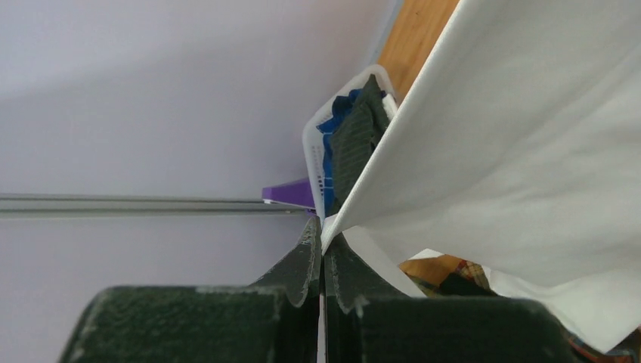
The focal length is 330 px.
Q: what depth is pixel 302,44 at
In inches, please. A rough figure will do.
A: 26 inches
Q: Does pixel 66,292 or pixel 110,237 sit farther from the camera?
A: pixel 110,237
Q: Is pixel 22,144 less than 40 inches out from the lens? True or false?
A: true
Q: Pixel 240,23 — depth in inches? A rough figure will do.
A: 23 inches
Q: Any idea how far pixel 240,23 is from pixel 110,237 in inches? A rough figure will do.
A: 18 inches
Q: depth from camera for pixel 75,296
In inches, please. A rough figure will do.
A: 19 inches
